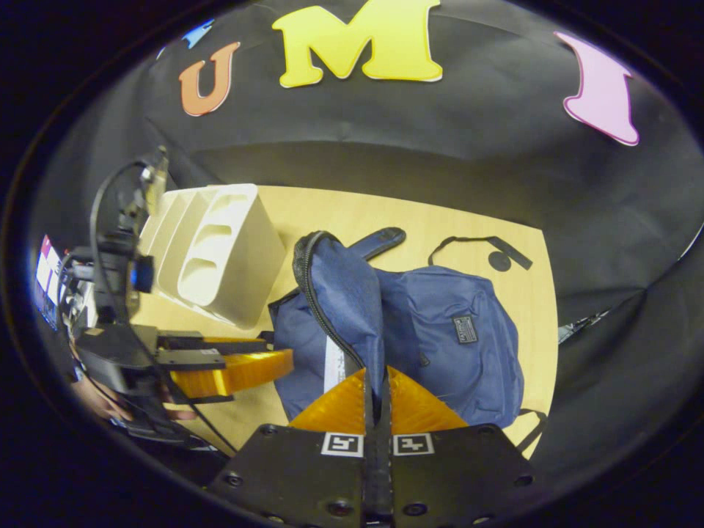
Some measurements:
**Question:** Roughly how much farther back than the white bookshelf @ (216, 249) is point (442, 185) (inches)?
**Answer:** 4.8 inches

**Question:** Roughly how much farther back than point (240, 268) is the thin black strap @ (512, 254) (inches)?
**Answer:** 3.2 inches

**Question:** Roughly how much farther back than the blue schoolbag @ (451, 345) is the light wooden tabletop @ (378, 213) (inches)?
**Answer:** 10.8 inches

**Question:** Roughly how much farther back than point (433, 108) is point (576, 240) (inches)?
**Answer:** 3.0 inches

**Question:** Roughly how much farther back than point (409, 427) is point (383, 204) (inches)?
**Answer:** 21.4 inches

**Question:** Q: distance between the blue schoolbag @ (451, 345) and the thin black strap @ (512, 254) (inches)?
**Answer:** 12.4 inches

